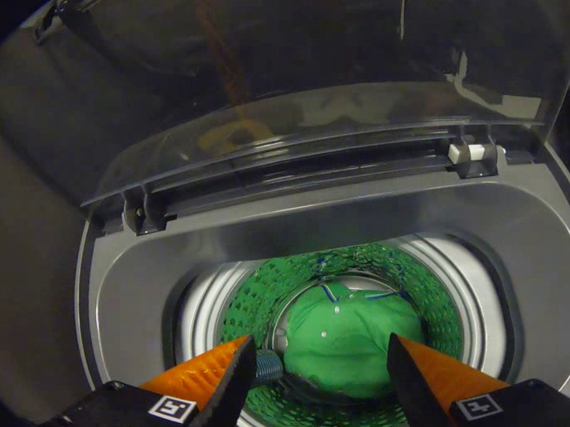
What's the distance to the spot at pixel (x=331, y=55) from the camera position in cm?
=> 11.3
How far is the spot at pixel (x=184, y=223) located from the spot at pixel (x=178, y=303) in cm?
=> 9.9
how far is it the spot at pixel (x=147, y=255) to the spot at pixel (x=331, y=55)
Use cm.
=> 19.7
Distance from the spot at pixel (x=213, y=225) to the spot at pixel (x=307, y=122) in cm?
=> 9.2
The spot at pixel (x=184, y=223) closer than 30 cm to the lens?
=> Yes.
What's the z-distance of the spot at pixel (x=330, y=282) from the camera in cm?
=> 20.7
